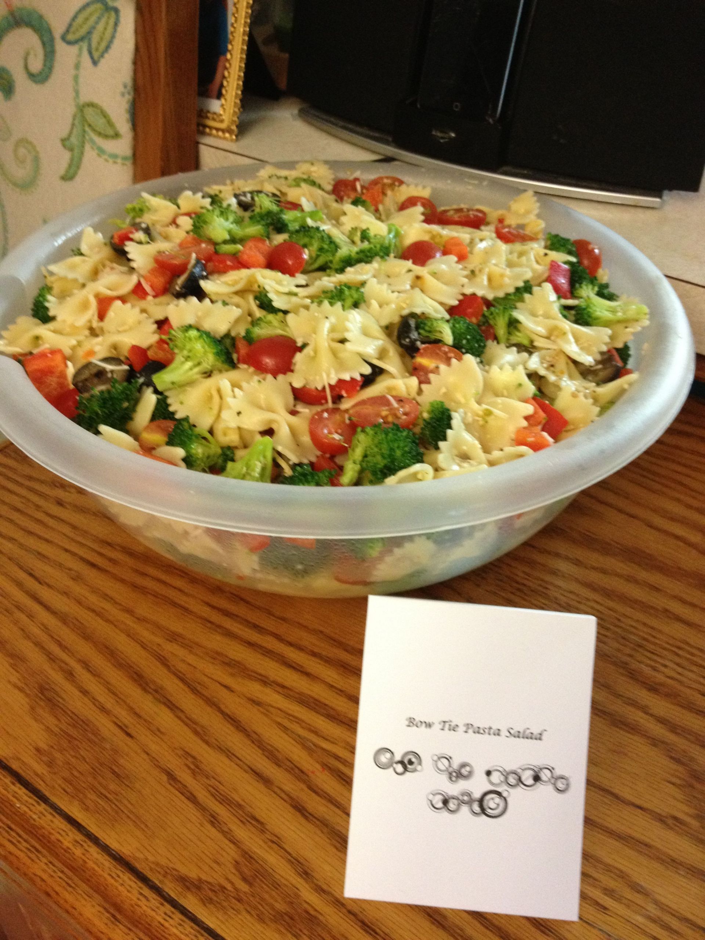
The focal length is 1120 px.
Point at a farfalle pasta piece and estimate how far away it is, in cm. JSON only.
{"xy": [270, 416], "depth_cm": 51.0}
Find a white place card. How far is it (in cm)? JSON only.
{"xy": [472, 758], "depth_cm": 43.8}
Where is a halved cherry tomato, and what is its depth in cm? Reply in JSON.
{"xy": [384, 411], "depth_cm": 50.8}
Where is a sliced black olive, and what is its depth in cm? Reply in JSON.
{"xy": [100, 374], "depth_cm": 53.5}
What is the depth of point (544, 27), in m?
0.707
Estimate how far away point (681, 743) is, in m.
0.502
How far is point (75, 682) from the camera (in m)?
0.516
